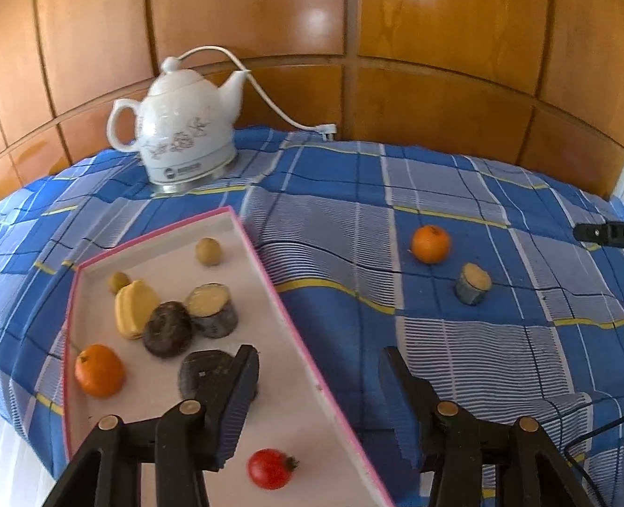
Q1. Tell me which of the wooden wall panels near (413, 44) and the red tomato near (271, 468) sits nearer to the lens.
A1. the red tomato

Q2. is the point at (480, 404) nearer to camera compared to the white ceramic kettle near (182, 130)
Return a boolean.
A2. true

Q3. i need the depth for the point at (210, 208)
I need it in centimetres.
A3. 33.9 centimetres

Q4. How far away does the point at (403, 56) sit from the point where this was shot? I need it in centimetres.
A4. 39.7 centimetres

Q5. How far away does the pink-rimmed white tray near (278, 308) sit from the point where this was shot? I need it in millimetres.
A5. 201 millimetres

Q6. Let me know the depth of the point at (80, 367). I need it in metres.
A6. 0.146 metres

